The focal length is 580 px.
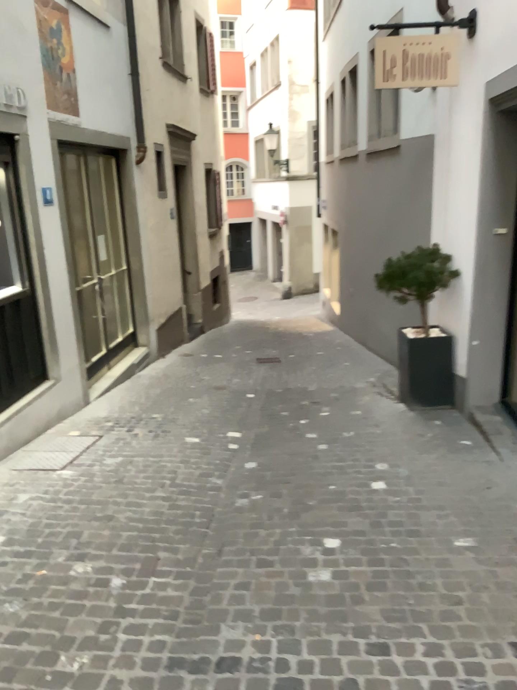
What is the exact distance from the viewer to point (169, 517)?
3.34 meters

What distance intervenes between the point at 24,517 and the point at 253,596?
1.56m

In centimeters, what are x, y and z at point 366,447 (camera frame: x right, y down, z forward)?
(82, 80, 441)

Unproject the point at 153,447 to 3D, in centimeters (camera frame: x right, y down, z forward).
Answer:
(-83, 82, 452)

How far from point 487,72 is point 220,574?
389 cm

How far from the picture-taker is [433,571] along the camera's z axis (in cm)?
266

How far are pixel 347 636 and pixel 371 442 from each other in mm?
2354

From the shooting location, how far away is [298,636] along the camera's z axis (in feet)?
7.47

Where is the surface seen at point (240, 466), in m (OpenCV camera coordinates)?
(-0.14, 0.88, 4.13)

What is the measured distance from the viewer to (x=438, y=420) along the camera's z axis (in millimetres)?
4969

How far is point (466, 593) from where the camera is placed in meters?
2.48

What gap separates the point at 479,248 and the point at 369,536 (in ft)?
8.63

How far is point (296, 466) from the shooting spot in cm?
409

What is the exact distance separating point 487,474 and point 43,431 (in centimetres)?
358

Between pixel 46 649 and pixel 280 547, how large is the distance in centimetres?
120

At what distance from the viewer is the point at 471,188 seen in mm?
4660

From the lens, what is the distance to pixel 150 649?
88.3 inches

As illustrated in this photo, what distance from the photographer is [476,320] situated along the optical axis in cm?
471
